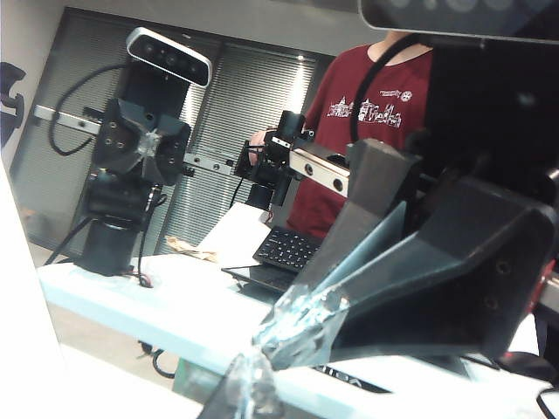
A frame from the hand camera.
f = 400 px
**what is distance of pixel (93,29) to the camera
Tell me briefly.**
Along the camera's viewing axis, pixel (93,29) is 291.1 cm out.

